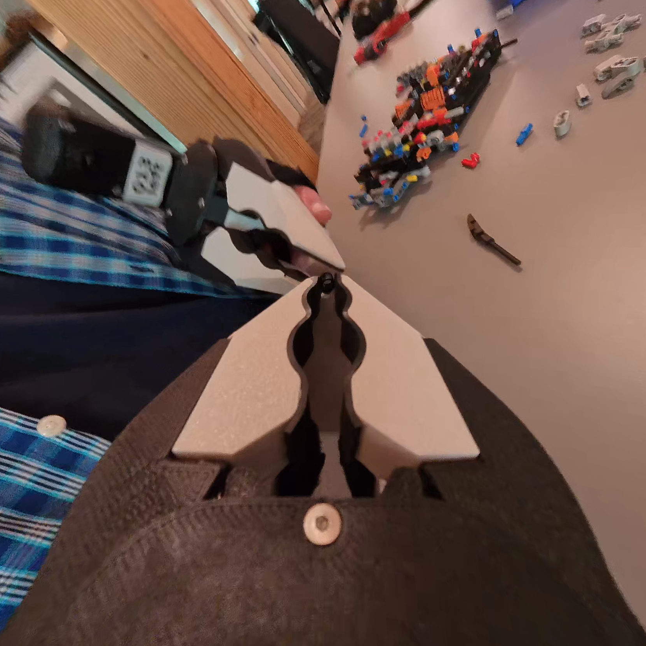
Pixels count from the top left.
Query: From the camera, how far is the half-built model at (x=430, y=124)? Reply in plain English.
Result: The depth of the half-built model at (x=430, y=124) is 265 mm.
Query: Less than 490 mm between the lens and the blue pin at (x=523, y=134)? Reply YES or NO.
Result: YES
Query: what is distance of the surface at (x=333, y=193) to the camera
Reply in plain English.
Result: The surface at (x=333, y=193) sits 403 mm from the camera.
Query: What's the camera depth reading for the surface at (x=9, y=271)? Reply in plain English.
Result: In this image, the depth of the surface at (x=9, y=271) is roughly 205 mm.
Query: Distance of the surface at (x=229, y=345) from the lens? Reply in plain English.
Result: Along the camera's viewing axis, the surface at (x=229, y=345) is 93 mm out.
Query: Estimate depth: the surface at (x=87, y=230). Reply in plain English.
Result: The estimated depth of the surface at (x=87, y=230) from the camera is 251 mm.
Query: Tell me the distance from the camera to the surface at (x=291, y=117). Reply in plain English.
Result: The z-distance from the camera to the surface at (x=291, y=117) is 4434 mm.
